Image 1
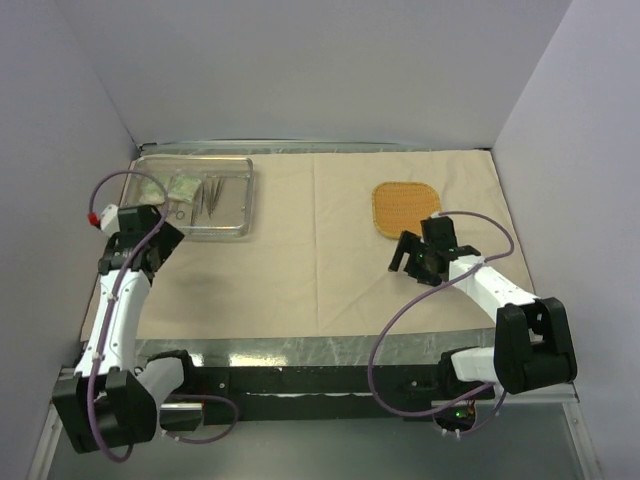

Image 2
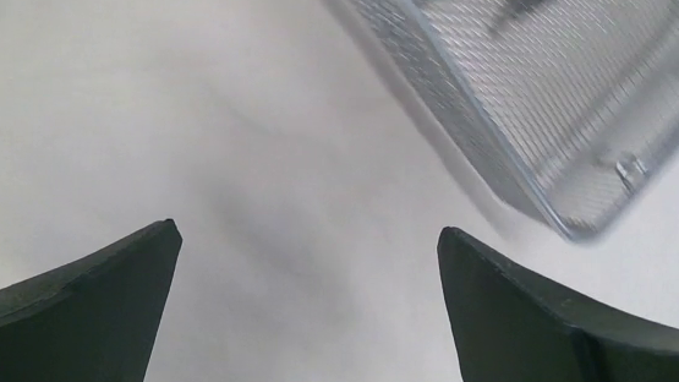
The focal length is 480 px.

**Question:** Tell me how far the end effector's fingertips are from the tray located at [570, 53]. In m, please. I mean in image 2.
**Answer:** 0.288

